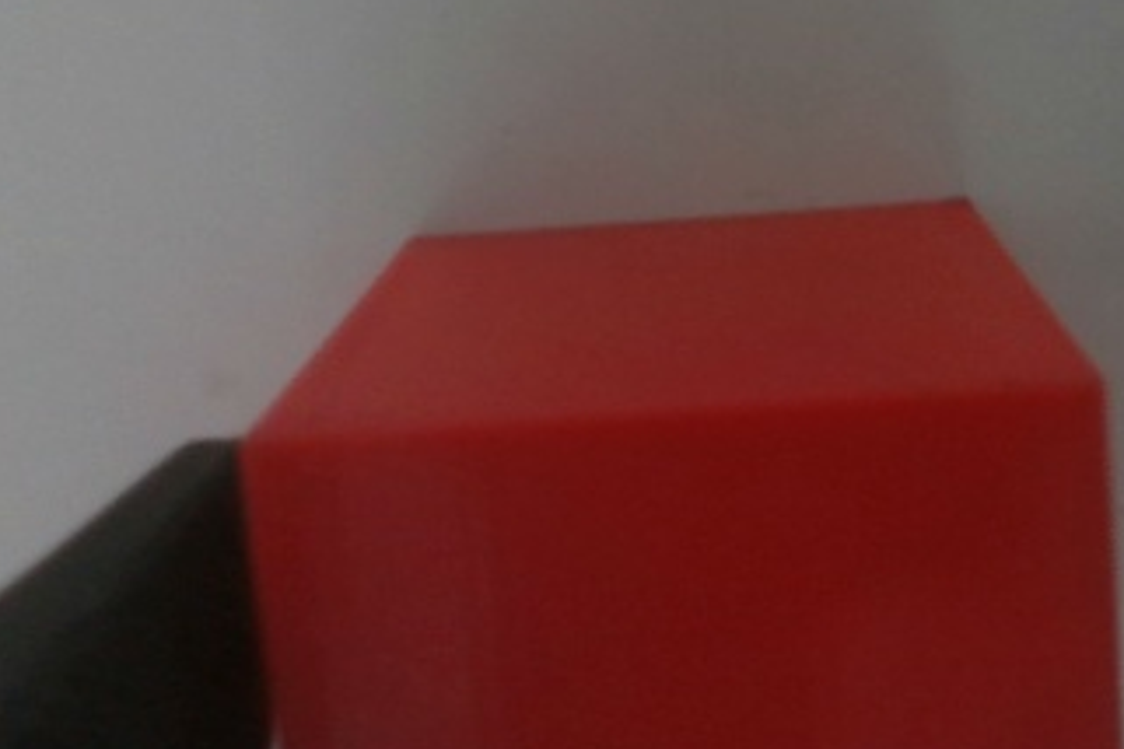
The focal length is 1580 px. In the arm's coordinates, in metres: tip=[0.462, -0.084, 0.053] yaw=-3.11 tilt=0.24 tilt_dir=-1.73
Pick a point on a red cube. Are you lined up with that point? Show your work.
Red cube: at (681, 512)
Where the gripper would land: (759, 553)
Offset right in the image: about -0.006 m
Offset up in the image: about 0.010 m
Image right, in the arm's axes = (cos(yaw), sin(yaw)) = (cos(-3.11), sin(-3.11)) = (-1.000, -0.032)
Image up, in the arm's axes = (-sin(yaw), cos(yaw)) = (0.032, -1.000)
Move = offset right * image right + offset up * image up = -0.006 * (-1.000, -0.032) + 0.010 * (0.032, -1.000) = (0.006, -0.010) m
Target = tip + move = (0.462, -0.084) + (0.006, -0.010) = (0.468, -0.094) m
Distance to move = sqrt(0.006^2 + (-0.010)^2) = 0.012 m
Lined up (within 0.02 m)? 0.012 < 0.02, so yes
